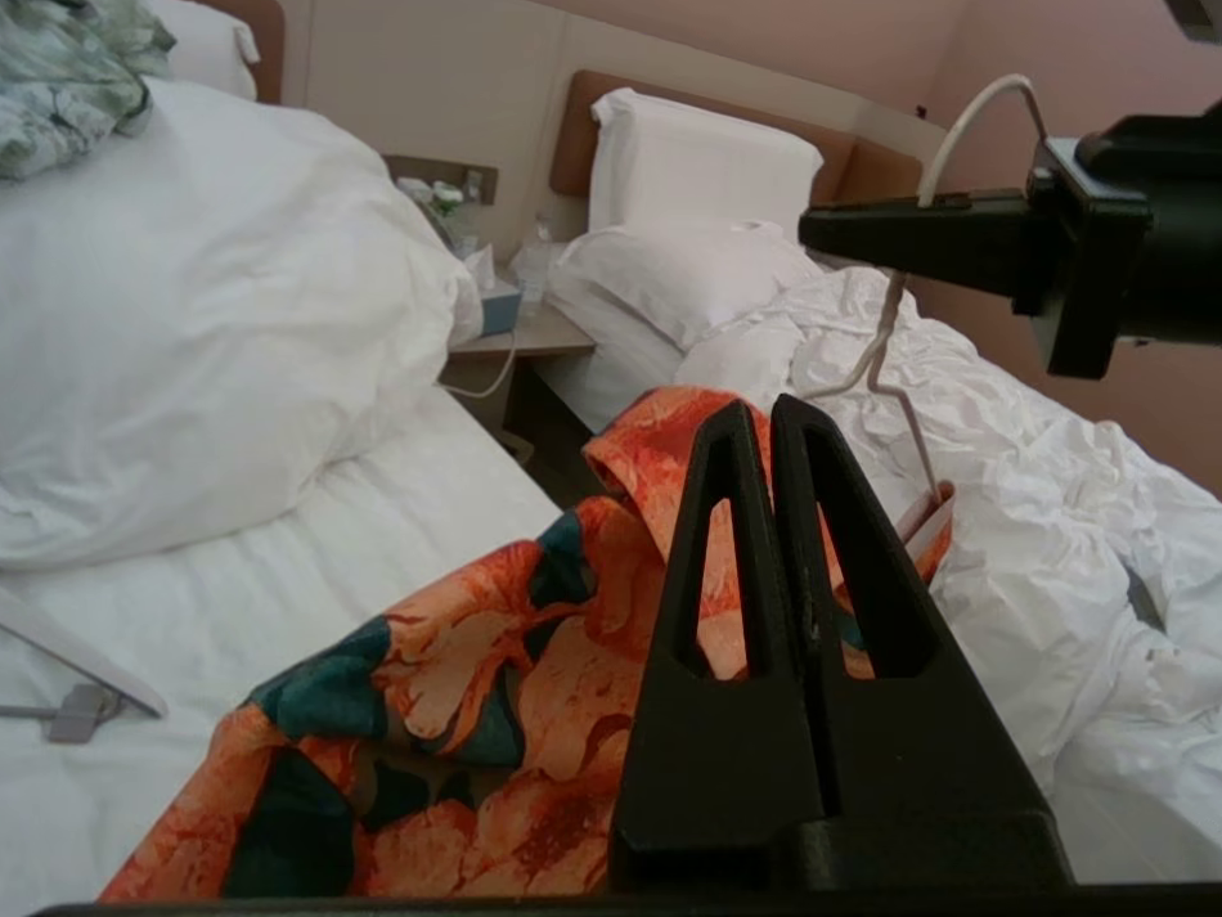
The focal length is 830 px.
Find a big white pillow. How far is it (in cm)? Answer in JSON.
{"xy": [691, 272], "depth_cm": 174.7}
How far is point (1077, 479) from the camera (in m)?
1.511
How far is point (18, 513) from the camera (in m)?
0.771
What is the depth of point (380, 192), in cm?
123.7
